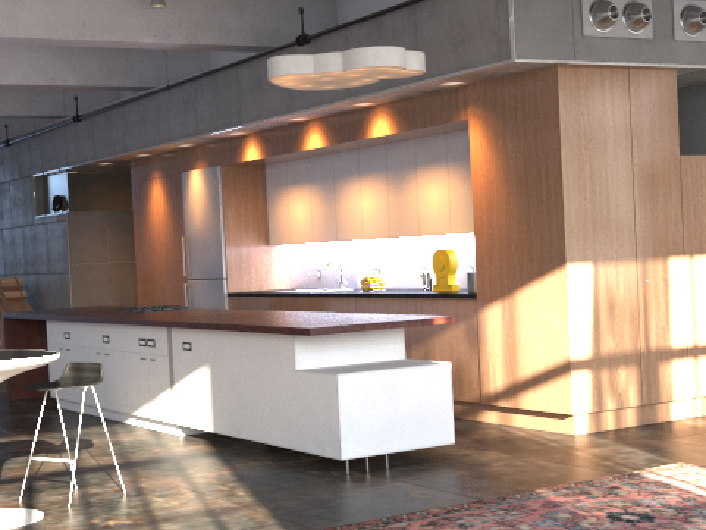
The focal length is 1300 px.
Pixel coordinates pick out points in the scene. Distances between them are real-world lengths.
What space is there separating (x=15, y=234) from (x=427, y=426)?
1180 centimetres

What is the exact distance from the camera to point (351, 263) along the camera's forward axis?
1353cm

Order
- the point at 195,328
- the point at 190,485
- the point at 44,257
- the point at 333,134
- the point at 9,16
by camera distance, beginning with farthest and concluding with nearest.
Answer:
the point at 44,257, the point at 333,134, the point at 9,16, the point at 195,328, the point at 190,485

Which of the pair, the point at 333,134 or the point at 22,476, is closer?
the point at 22,476

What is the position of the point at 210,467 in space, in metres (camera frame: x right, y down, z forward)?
(-0.98, 1.40, 8.89)

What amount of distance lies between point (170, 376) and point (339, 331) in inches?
99.9

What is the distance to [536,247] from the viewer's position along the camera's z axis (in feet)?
32.2

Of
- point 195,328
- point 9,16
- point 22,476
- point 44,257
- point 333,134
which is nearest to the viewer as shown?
point 22,476

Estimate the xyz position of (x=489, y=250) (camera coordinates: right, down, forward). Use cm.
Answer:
(107, -11, 1030)

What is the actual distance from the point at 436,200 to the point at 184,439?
3251 millimetres

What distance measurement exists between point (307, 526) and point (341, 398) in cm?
156

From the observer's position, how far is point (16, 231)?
62.1 ft

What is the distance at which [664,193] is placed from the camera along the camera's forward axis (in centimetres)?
1009

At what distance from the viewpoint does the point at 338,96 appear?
11.2 meters

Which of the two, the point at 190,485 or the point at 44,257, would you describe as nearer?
the point at 190,485

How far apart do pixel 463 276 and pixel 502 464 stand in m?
3.63

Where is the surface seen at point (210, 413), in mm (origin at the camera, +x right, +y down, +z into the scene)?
(-1093, 1138, 9906)

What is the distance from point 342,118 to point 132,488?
4.92 m

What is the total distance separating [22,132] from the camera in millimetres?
18450

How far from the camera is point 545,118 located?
9.67m

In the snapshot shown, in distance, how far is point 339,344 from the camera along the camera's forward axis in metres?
8.94

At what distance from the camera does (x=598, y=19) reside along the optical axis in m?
9.53

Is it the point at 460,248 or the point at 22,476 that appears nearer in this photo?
the point at 22,476
